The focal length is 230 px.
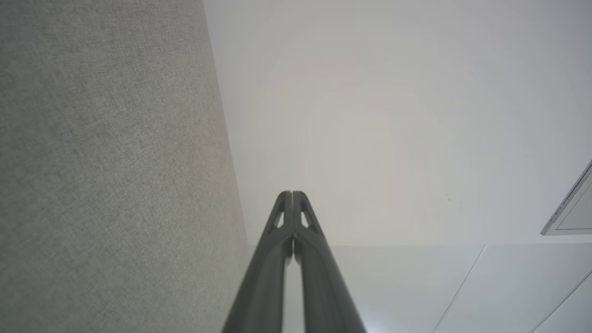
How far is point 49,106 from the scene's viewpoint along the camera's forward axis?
117 mm

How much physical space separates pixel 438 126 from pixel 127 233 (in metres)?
0.610

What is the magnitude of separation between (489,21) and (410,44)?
0.484ft

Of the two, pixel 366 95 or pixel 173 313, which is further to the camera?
pixel 366 95

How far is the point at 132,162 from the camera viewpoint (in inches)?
6.83

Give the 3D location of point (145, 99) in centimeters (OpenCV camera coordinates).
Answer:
(-12.6, -5.2, 18.9)

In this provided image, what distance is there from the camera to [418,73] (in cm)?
48.4

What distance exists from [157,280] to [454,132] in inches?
24.89

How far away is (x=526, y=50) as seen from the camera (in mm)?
430

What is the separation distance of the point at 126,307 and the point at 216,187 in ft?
0.594

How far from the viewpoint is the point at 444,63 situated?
0.466 m

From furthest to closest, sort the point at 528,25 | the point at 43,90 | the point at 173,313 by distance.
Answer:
the point at 528,25 > the point at 173,313 > the point at 43,90

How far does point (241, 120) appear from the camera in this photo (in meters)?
0.592

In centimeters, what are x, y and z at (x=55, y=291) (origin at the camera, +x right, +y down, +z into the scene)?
(-13.6, 7.5, 12.0)

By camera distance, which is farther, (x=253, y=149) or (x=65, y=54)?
(x=253, y=149)

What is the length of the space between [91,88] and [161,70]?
0.265 ft

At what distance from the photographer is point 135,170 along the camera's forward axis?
0.578ft

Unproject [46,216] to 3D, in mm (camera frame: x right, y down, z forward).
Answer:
(-134, 31, 116)

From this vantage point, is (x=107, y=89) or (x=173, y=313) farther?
(x=173, y=313)

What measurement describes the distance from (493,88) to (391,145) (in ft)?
0.795

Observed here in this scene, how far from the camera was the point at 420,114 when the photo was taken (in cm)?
52.7

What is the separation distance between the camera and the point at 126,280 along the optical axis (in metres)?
0.167

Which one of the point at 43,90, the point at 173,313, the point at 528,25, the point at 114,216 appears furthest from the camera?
the point at 528,25
